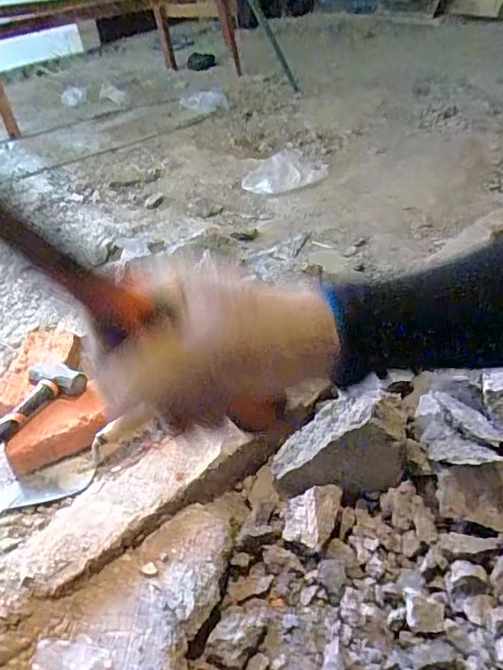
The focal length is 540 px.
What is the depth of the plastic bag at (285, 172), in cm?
176.3
